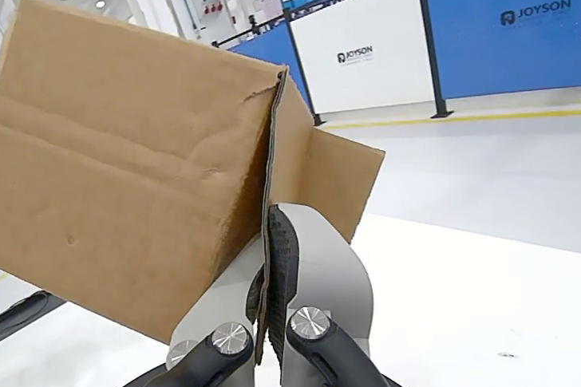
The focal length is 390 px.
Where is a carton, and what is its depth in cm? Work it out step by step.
Location: (139, 155)
Endpoints: (89, 310), (205, 46)
Size in pixels = √((205 − 89)² + (310 − 46)²) = 288 px
True size ≈ 8.5 cm
Depth = focal length × true size / size in pixels = 390 × 8.5 / 288 = 11.5 cm
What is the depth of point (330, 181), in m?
0.164
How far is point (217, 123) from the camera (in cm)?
10.8
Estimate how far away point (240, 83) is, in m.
0.107
